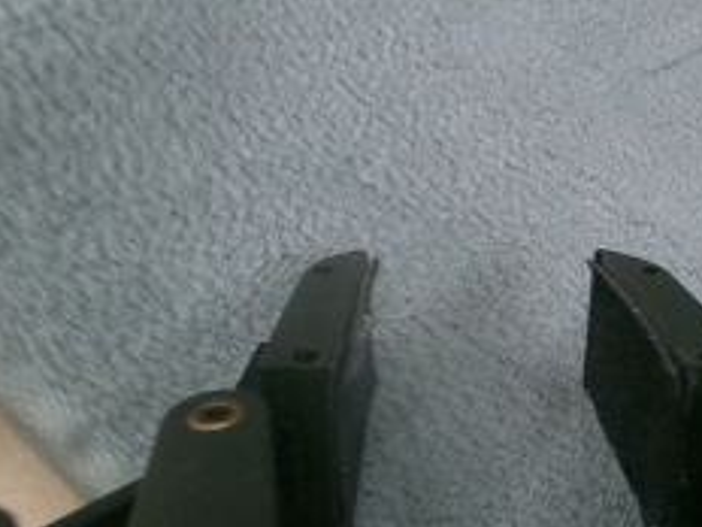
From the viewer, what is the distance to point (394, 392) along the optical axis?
0.10 meters

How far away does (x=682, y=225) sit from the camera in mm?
139

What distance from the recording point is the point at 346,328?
7.9 centimetres

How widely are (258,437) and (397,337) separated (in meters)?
0.04

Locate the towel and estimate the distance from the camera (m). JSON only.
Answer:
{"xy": [503, 128], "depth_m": 0.138}

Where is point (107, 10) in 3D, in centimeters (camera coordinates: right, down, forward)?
(-4.0, -4.2, 11.5)

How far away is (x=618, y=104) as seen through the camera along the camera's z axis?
6.12 inches

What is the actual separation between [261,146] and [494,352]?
0.177ft

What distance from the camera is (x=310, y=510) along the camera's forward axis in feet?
0.24

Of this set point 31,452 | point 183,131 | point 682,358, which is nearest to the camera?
point 682,358

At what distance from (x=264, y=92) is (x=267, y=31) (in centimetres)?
1.5

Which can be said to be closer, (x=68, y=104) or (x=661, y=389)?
(x=661, y=389)

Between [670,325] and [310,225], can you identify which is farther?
[310,225]

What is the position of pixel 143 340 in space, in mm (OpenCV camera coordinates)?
(-29, 11, 96)

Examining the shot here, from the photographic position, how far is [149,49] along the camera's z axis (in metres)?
0.12

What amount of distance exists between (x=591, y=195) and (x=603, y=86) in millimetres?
38

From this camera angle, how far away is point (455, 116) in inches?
5.32

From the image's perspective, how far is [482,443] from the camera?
0.10 meters
